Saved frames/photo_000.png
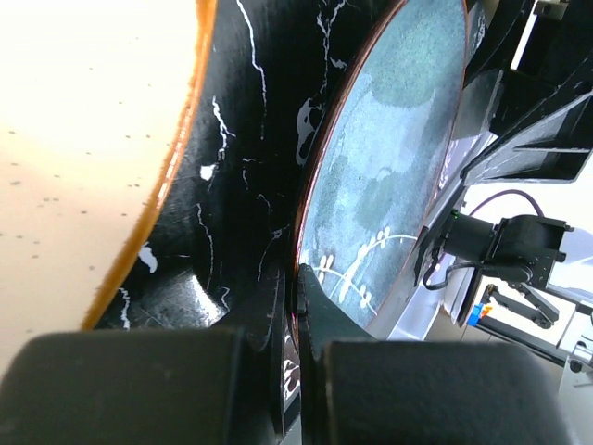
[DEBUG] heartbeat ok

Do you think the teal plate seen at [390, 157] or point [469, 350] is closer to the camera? Point [469, 350].
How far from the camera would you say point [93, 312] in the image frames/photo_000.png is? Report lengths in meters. 0.068 m.
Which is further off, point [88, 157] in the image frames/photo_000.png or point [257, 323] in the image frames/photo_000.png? Point [257, 323] in the image frames/photo_000.png.
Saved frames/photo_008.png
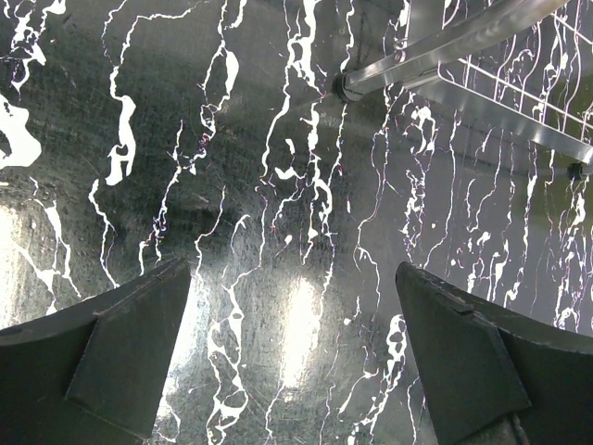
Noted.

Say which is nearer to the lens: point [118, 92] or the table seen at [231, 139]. Point [118, 92].
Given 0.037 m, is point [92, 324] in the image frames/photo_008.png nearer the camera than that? Nope.
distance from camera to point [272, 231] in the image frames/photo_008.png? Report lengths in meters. 0.262 m.
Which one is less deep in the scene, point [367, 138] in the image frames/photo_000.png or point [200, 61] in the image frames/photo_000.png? Point [200, 61] in the image frames/photo_000.png.
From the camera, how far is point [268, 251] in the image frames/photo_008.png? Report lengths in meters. 0.262 m.
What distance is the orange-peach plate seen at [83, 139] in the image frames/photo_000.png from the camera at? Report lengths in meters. 0.062 m.
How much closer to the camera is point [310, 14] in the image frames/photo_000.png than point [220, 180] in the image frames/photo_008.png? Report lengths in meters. 0.107 m.
